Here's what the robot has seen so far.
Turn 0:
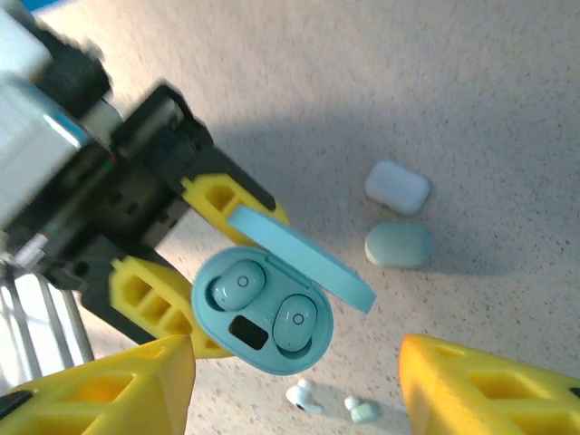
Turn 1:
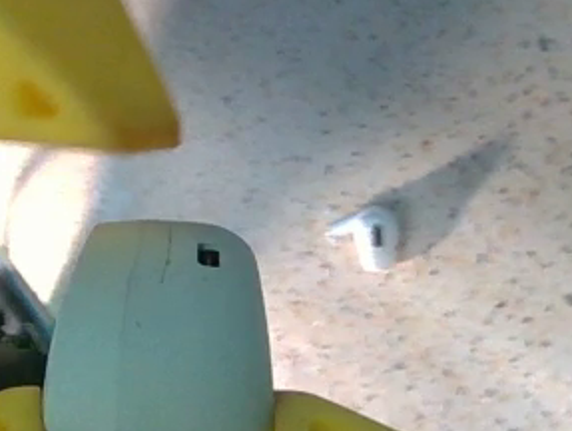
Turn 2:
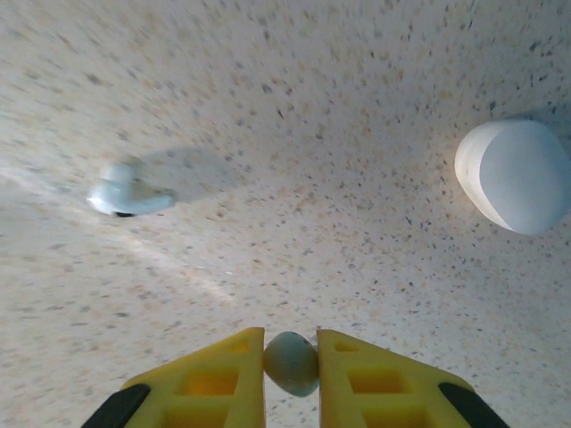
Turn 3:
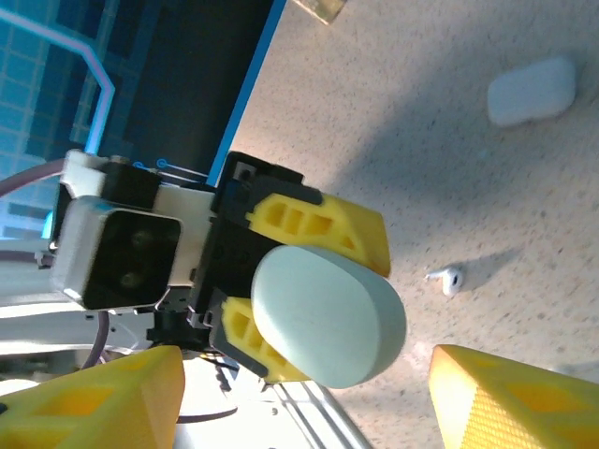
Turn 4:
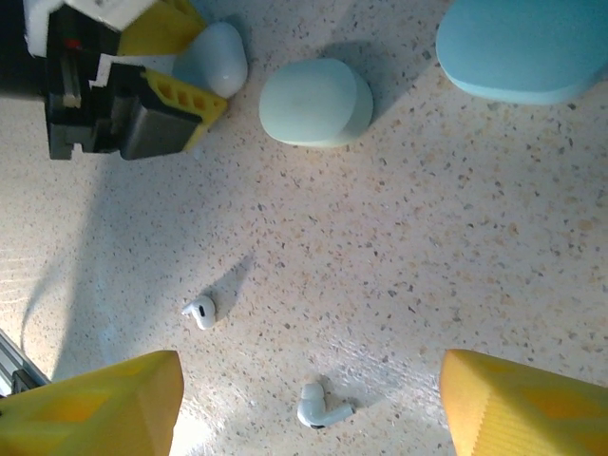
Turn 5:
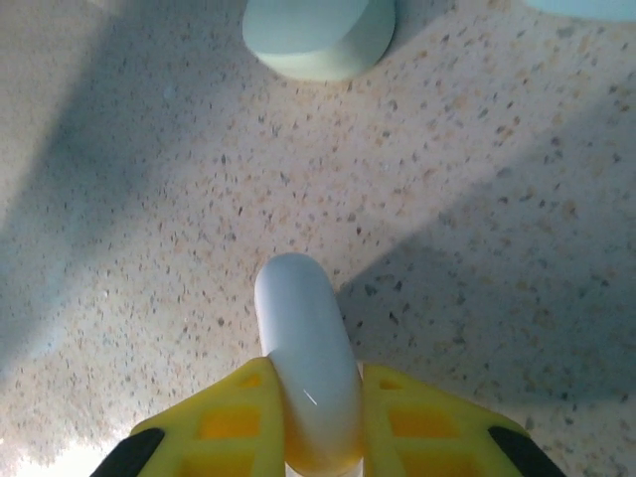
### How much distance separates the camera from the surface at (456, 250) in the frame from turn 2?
8 inches

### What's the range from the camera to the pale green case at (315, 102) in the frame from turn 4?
7 inches

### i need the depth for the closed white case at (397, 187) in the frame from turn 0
14 inches

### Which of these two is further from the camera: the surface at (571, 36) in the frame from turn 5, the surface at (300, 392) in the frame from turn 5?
the surface at (571, 36) in the frame from turn 5

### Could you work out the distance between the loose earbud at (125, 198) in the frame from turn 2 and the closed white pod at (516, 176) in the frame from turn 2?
7 inches

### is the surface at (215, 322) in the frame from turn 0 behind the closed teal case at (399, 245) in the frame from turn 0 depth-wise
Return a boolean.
false

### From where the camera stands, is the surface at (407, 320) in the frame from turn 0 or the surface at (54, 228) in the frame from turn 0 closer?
the surface at (54, 228) in the frame from turn 0

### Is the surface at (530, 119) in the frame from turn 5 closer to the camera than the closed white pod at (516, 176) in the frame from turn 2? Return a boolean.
true

